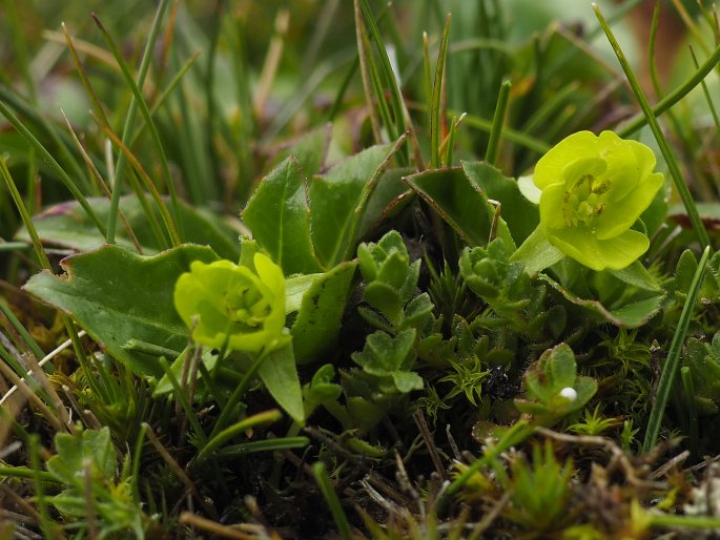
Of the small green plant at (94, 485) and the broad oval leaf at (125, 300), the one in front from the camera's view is the small green plant.
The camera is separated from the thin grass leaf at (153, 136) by 17.2 centimetres.
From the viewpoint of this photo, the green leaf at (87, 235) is 19.0 centimetres away.
